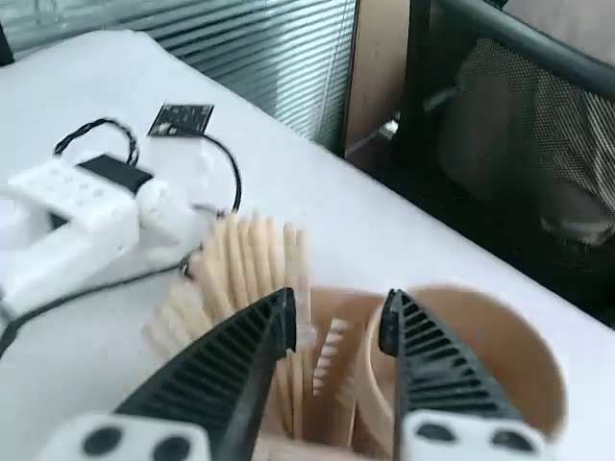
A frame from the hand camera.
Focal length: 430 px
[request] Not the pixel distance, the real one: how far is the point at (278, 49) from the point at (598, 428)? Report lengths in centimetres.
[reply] 84.8
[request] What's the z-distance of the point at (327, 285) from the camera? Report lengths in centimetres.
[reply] 39.6
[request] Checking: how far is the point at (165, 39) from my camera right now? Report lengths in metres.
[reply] 0.716
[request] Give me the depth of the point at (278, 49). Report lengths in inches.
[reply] 36.2
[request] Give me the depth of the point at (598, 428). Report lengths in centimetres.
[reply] 34.4
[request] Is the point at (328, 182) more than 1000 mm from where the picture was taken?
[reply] No.
